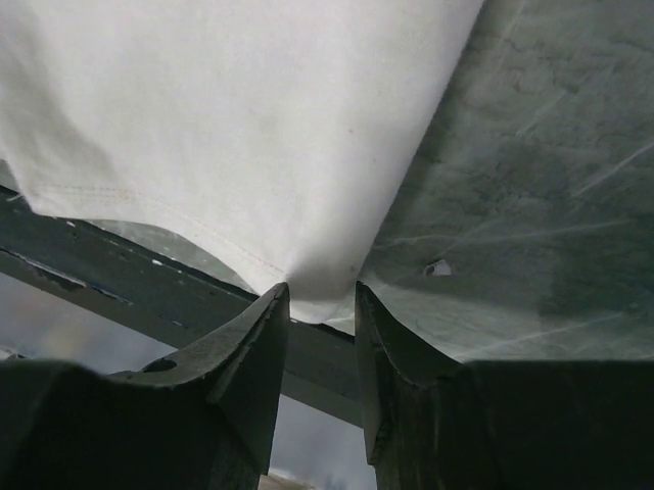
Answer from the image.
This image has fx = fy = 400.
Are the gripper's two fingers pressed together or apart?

Apart

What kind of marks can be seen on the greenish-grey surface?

Pale scratches and scuffs

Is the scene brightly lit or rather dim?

Rather dim

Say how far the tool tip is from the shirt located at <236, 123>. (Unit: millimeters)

67 mm.

